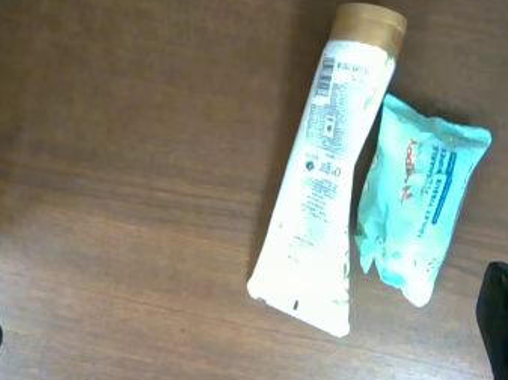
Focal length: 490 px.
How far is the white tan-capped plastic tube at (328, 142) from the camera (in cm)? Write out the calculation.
Real size ≈ 21.0 cm
Endpoints: (296, 316), (355, 5)
Apparent size = √((355 − 296)² + (316 − 5)²) = 317 px
Depth = focal length × real size / apparent size = 490 × 21.0 / 317 = 32.5 cm
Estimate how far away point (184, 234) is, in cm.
35.4
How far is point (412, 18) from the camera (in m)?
0.36
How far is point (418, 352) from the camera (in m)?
0.36
